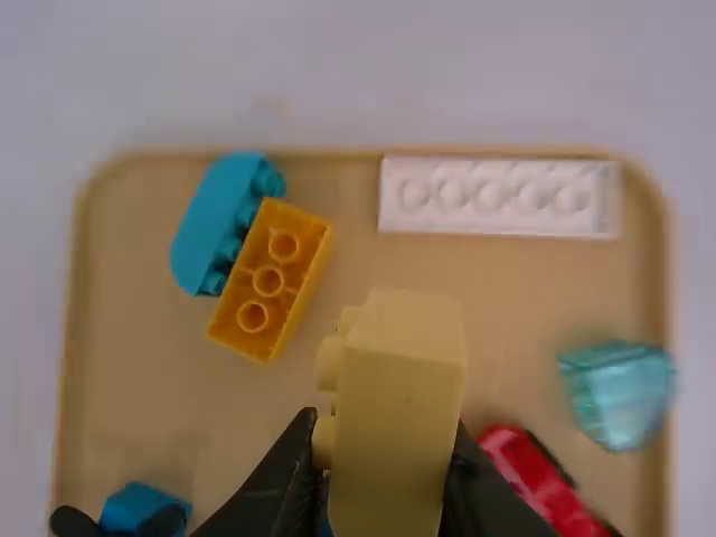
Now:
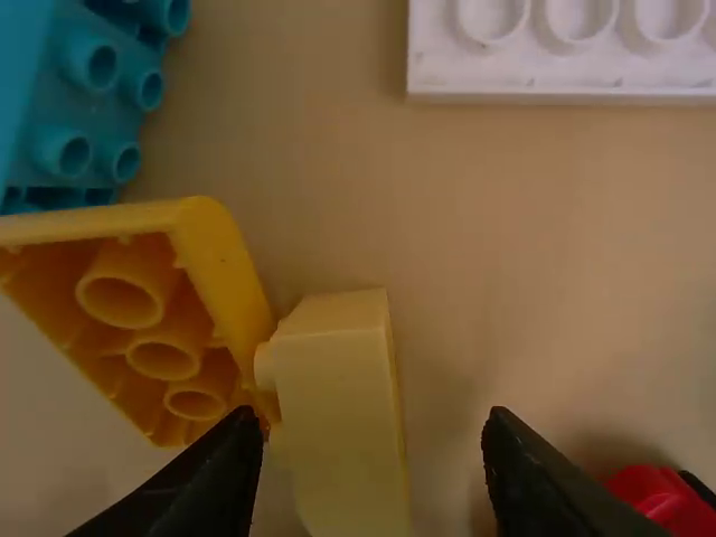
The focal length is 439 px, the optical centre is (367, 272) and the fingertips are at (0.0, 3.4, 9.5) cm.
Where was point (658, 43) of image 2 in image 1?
[491, 210]
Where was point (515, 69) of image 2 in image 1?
[427, 220]
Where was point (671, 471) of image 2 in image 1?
[520, 429]
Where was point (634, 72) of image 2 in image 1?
[481, 222]
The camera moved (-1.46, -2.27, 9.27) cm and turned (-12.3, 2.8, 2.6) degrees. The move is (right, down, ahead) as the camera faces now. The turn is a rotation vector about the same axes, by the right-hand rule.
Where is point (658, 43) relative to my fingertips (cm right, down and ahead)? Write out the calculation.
In image 1: (491, 210)
Lens distortion: small
Corrected for the turn = (491, 210) rotated by (12.3, -2.8, -2.6) degrees = (469, 105)
Disparity in x = 469 - 658 = -189 px
Pixels from centre = 469 - 367 = 102 px
Depth = (focal length * move right - pixels from centre * move ahead) / disparity = (439 * (-1.46) - 102 * 9.27) / (-189) = (-640.94 - 945.54) / (-189) = -1586.48 / (-189) = 8.4 cm
Right of the camera = (x - centre x) * depth / focal length = (658 - 367) * 8.4 / 439 = 5.6 cm
Down from the camera = (y - centre y) * depth / focal length = (43 - 272) * 8.4 / 439 = -4.4 cm
Offset = (right, down, depth) - fingertips = (5.6, -4.4, 8.4) - (0.0, 3.4, 9.5) = (5.6, -7.8, -1.1) cm
If I closed now, would that point be between the fingertips? no
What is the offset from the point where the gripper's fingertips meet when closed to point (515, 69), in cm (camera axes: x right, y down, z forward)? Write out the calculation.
In image 1: (427, 220)
Lens distortion: small
Corrected for the turn = (427, 220) rotated by (12.3, -2.8, -2.6) degrees = (403, 119)
Disparity in x = 403 - 515 = -112 px
Pixels from centre = 403 - 367 = 36 px
Depth = (focal length * move right - pixels from centre * move ahead) / disparity = (439 * (-1.46) - 36 * 9.27) / (-112) = (-640.94 - 333.72) / (-112) = -974.66 / (-112) = 8.7 cm
Right of the camera = (x - centre x) * depth / focal length = (515 - 367) * 8.7 / 439 = 2.9 cm
Down from the camera = (y - centre y) * depth / focal length = (69 - 272) * 8.7 / 439 = -4.0 cm
Offset = (right, down, depth) - fingertips = (2.9, -4.0, 8.7) - (0.0, 3.4, 9.5) = (2.9, -7.4, -0.8) cm
If I closed now, would that point be between the fingertips? no
